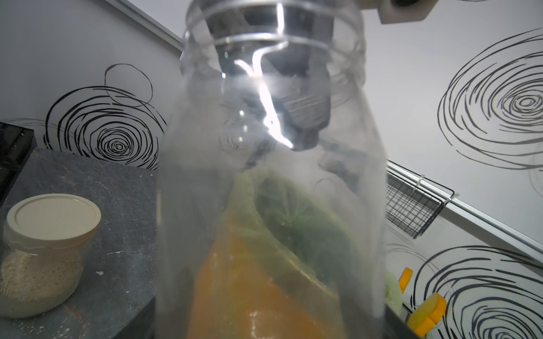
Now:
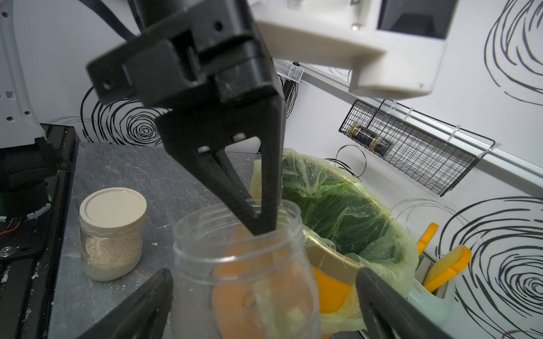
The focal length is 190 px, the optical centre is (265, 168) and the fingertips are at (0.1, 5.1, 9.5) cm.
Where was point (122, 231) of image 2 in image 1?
[58, 246]
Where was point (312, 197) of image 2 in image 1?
[291, 226]
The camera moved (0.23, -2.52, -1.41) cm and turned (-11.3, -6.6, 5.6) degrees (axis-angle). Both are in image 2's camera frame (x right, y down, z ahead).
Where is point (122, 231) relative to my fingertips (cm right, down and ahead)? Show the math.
In image 1: (58, 246)
Lens distortion: small
Corrected for the turn = (58, 246) rotated by (11.3, 6.6, -5.6) degrees = (116, 215)
Shift in y = 215 - 231 = -16 px
Pixels from centre = 215 - 168 = 47 px
Depth = (focal length · move down - pixels from centre · move ahead) / shift = (190 · (-2.52) - 47 · (-1.41)) / (-16) = (-478.8 - (-66.27)) / (-16) = -412.53 / (-16) = 25.8 cm
Right of the camera ≈ -19.6 cm
Down from the camera ≈ 8.0 cm
Offset = (right, down, depth) - fingertips = (-19.6, 8.0, 25.8) - (0.1, 5.1, 9.5) = (-19.7, 2.9, 16.3) cm
Between the fingers? no
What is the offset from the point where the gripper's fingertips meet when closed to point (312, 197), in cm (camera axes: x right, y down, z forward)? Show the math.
In image 1: (291, 226)
Lens distortion: small, but non-square pixels can throw off triangulation
Estimated depth ≈ 33.7 cm
Right of the camera ≈ 8.4 cm
Down from the camera ≈ 4.7 cm
Offset = (right, down, depth) - fingertips = (8.4, 4.7, 33.7) - (0.1, 5.1, 9.5) = (8.3, -0.4, 24.2) cm
Between the fingers? no
